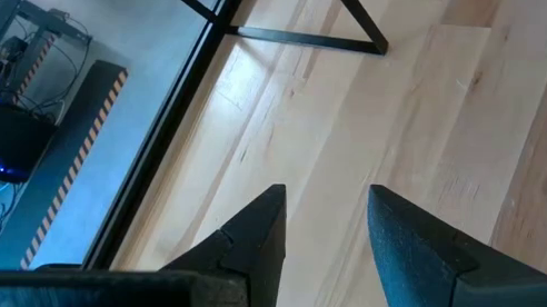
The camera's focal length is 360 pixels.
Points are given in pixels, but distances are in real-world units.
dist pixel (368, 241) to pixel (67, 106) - 111.7 in
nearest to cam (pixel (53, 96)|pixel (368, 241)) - pixel (368, 241)
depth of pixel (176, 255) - 13.8 in
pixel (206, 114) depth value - 15.4 in
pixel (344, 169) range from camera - 10.9 in
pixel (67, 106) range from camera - 103.0 in
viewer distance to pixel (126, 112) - 85.2 in
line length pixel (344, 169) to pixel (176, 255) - 7.2 in
